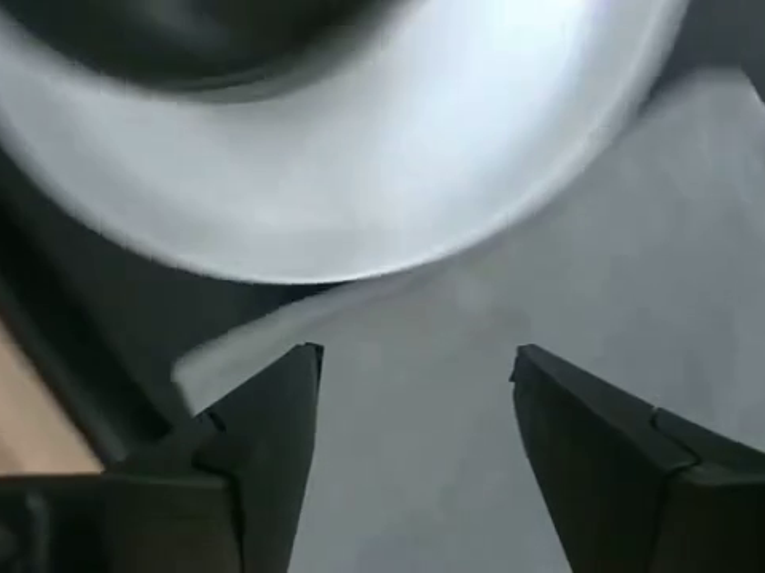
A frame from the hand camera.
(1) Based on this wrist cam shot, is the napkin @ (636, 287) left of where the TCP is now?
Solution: No
